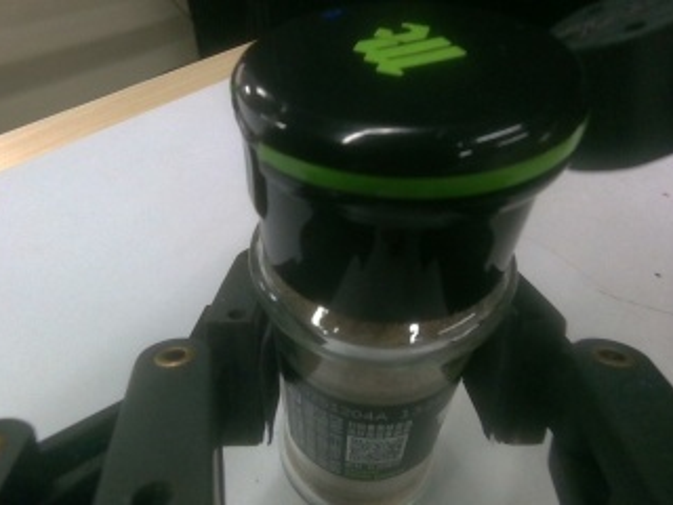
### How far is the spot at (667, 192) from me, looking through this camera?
22.4 centimeters.

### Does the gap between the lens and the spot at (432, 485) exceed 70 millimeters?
Yes.

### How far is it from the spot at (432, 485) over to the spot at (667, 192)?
19.2 centimeters.

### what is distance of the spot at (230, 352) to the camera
7.1 centimeters.

